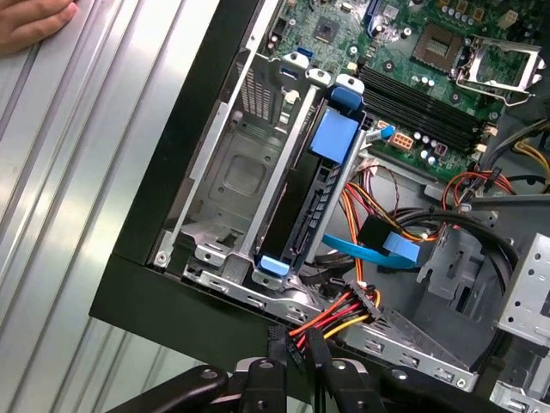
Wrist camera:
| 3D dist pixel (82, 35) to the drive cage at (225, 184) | 21.1 cm |
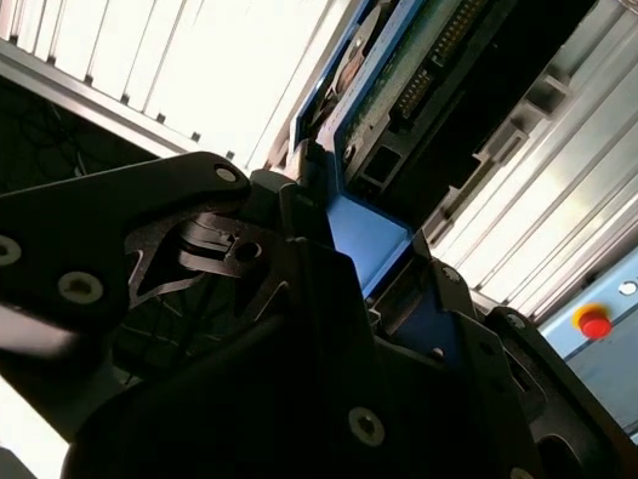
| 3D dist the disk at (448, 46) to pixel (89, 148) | 150.3 cm |
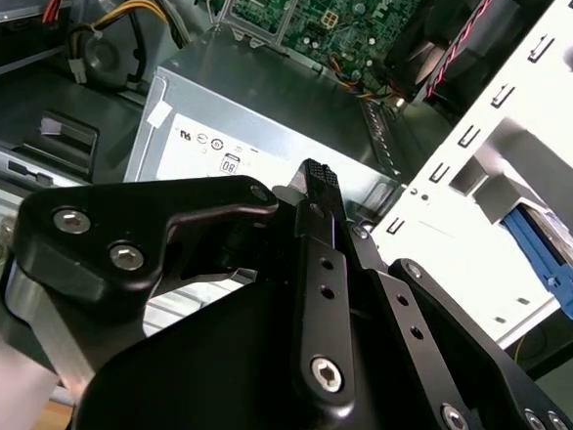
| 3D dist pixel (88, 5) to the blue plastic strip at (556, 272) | 42.0 cm |
